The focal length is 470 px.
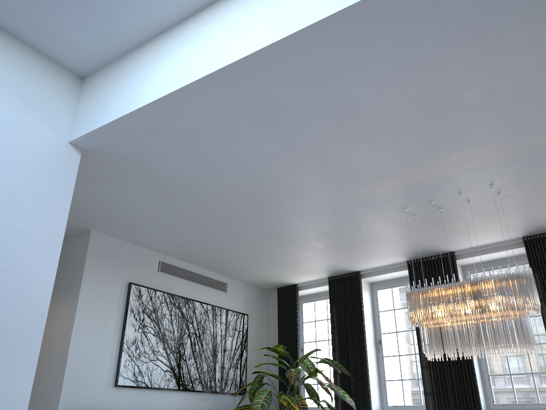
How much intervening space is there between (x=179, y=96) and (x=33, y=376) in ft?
7.49

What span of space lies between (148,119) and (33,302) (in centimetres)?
164

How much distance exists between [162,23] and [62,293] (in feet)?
12.3

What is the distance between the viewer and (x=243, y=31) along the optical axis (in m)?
3.26

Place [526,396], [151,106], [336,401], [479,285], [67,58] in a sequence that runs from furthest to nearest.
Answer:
[336,401] > [526,396] > [479,285] > [67,58] > [151,106]

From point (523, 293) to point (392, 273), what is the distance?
10.3ft

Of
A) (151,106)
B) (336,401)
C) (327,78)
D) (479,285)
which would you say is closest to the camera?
(327,78)

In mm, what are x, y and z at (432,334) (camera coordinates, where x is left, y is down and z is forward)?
(-1603, 1493, 4742)

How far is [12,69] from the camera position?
12.7 feet

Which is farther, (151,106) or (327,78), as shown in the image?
(151,106)

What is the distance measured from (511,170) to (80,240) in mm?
5077

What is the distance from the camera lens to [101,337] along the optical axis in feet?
18.8

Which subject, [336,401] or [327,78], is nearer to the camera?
[327,78]

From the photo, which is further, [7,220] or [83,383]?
[83,383]

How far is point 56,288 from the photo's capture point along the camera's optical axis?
5964 millimetres

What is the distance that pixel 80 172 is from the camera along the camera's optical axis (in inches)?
182

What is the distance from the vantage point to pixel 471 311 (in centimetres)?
480

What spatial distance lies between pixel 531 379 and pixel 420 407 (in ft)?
5.10

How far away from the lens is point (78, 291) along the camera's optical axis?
5680mm

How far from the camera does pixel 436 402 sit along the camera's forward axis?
6.23 meters

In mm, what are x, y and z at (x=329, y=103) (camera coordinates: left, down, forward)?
(-434, -627, 3611)

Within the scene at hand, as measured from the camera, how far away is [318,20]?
287cm

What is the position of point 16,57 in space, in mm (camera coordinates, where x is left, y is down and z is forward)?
(2123, -1060, 3915)
